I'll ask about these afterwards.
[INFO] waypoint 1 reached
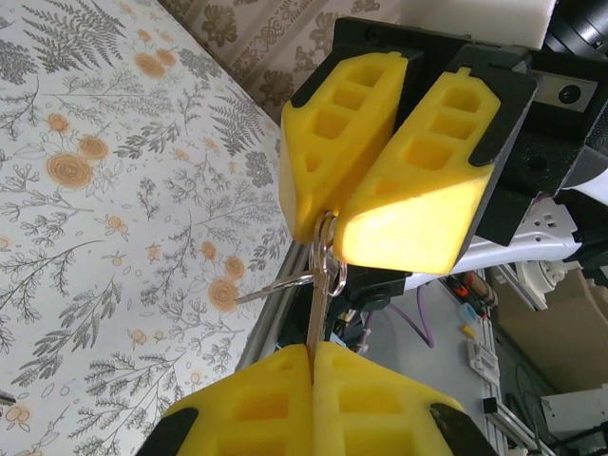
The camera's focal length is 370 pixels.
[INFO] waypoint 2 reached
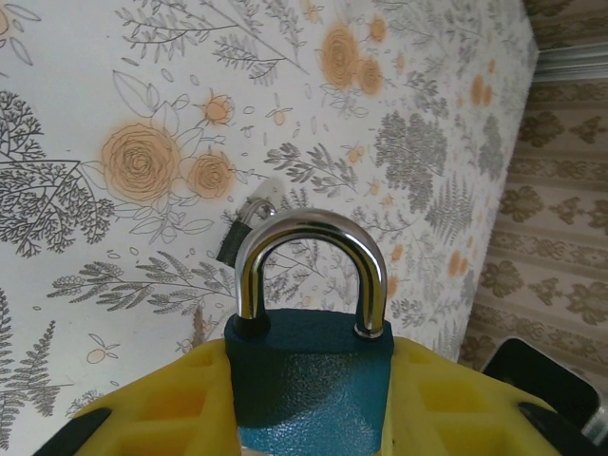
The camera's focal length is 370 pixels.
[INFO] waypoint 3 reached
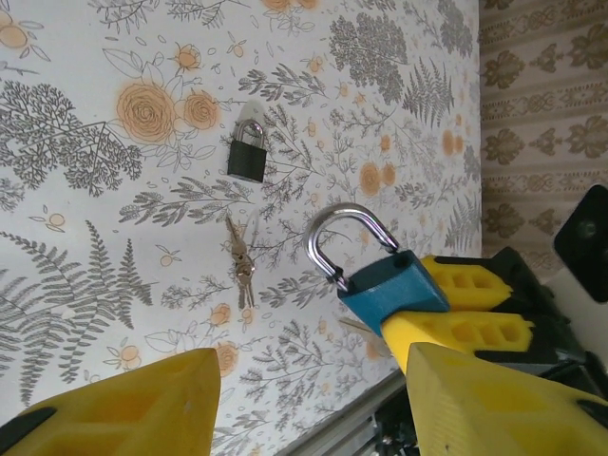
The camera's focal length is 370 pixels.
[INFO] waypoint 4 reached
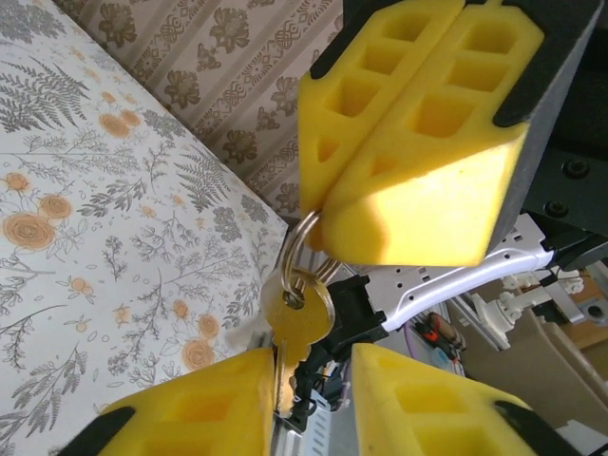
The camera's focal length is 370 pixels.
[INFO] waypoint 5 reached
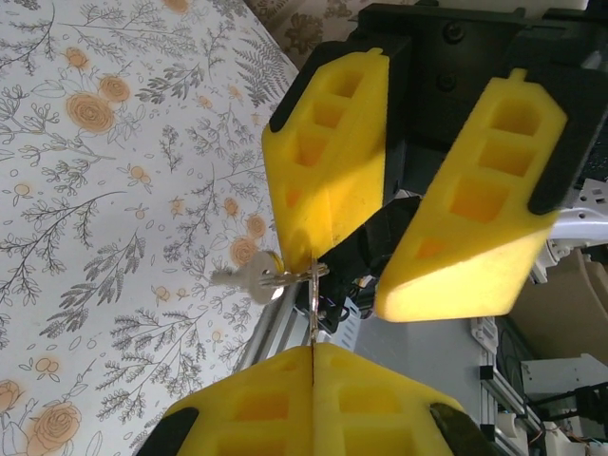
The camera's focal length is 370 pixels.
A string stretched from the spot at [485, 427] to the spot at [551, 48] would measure 30.3 inches.
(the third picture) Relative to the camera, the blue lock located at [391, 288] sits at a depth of 5.9 inches.
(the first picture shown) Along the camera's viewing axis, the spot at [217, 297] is 16.4 inches out.
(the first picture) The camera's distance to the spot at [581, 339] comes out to 116.3 inches.
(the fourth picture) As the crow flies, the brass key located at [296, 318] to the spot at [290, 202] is 26.0 inches.
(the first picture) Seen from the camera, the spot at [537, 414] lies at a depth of 119.2 inches.
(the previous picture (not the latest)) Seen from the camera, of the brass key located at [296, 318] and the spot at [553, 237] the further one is the spot at [553, 237].
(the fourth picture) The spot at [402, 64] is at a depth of 3.1 inches.
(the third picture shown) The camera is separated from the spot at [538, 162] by 26.0 inches.
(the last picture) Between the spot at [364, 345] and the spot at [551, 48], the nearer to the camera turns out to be the spot at [551, 48].
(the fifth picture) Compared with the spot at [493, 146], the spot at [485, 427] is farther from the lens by 23.5 inches.
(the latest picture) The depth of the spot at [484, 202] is 3.2 inches.
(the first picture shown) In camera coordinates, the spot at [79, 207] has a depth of 13.9 inches.
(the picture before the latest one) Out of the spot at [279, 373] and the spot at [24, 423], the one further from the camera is the spot at [24, 423].
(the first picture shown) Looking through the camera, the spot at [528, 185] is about 5.2 inches away.
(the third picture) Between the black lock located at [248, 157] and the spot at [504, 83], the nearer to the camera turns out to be the black lock located at [248, 157].
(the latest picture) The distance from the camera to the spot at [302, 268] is 4.0 inches.
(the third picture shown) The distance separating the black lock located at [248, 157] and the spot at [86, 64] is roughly 4.9 inches.
